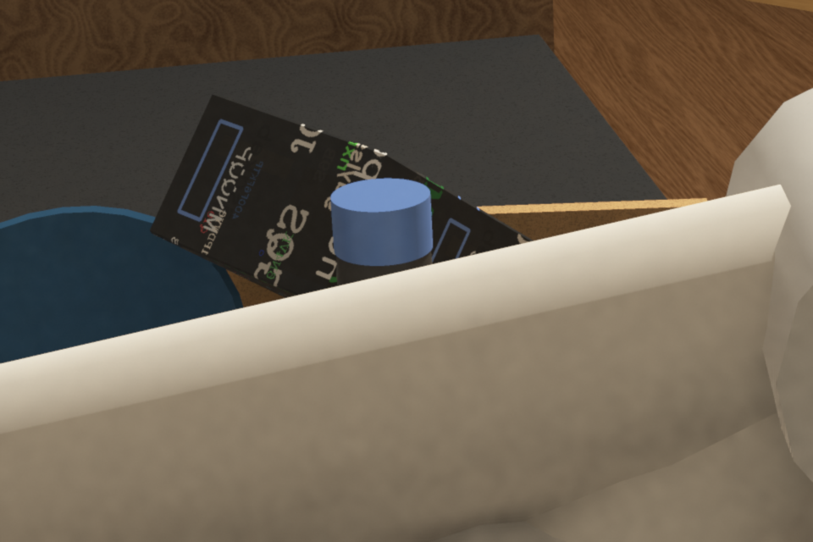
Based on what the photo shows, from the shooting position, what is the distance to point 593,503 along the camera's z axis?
52.0 cm

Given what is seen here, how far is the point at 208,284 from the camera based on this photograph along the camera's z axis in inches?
33.53

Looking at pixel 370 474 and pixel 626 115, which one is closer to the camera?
pixel 370 474

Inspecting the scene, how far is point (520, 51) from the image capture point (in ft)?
5.37

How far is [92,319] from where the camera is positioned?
0.89m

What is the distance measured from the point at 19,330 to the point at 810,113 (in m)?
0.43

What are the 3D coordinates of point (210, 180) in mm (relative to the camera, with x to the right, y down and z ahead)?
(-72, -33, 807)

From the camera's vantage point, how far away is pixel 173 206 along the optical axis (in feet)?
2.67

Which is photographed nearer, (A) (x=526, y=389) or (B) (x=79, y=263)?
(A) (x=526, y=389)

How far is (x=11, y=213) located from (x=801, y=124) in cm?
88.5

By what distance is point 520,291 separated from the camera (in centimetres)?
51.6

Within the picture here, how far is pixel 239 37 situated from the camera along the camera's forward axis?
164.4 cm

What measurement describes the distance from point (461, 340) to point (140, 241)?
0.38 m

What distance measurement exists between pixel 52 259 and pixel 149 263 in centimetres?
4.1

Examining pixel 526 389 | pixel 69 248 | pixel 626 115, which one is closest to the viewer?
pixel 526 389

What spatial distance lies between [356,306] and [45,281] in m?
0.38

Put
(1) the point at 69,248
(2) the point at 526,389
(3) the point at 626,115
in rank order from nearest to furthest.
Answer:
(2) the point at 526,389
(1) the point at 69,248
(3) the point at 626,115

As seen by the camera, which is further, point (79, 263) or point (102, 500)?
point (79, 263)

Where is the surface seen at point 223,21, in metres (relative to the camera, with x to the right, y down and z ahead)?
(-0.136, -0.186, 1.638)

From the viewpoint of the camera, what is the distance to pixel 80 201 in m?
1.37

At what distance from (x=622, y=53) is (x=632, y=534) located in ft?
11.00

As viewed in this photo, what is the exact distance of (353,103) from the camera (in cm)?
153.3

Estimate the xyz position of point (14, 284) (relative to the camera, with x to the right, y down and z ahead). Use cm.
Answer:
(-15.7, 0.5, 88.2)
